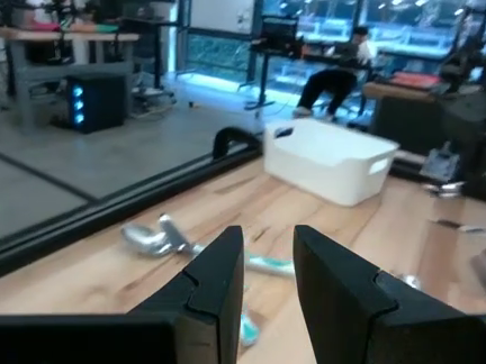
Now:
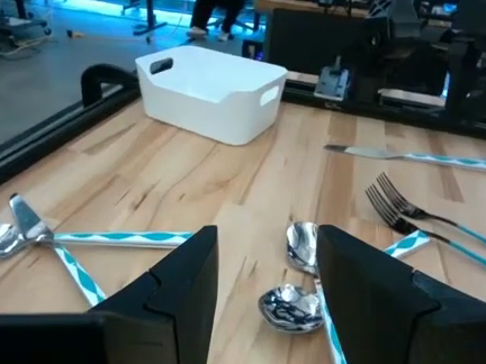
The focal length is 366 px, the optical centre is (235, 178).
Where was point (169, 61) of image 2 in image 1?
[290, 129]
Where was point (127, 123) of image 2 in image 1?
[249, 175]
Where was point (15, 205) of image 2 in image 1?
[163, 221]
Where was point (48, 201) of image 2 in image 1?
[187, 223]
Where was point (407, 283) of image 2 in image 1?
on the gripper
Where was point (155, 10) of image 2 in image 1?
[267, 90]
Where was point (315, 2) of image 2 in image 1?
[426, 92]
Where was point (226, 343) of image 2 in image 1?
hidden
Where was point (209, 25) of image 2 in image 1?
[315, 106]
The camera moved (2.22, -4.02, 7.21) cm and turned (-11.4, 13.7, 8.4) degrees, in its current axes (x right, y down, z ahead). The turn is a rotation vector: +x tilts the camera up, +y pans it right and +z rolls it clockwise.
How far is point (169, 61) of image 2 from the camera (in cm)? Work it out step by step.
In image 1: (290, 129)
Lens distortion: small
Corrected for the turn = (290, 129) rotated by (11.4, -13.7, -8.4) degrees = (189, 51)
Shift in x = 189 - 169 = 20 px
Pixels from centre = 189 - 235 = -46 px
Depth = (focal length × move right - pixels from centre × move ahead) / shift = (366 × 2.22 - (-46) × 7.21) / 20 = (812.52 - (-331.66)) / 20 = 1144.18 / 20 = 57.2 cm
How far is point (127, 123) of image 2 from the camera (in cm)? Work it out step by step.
In image 1: (249, 175)
Lens distortion: small
Corrected for the turn = (249, 175) rotated by (11.4, -13.7, -8.4) degrees = (154, 105)
Shift in x = 154 - 127 = 27 px
Pixels from centre = 154 - 235 = -81 px
Depth = (focal length × move right - pixels from centre × move ahead) / shift = (366 × 2.22 - (-81) × 7.21) / 27 = (812.52 - (-584.01)) / 27 = 1396.53 / 27 = 51.7 cm
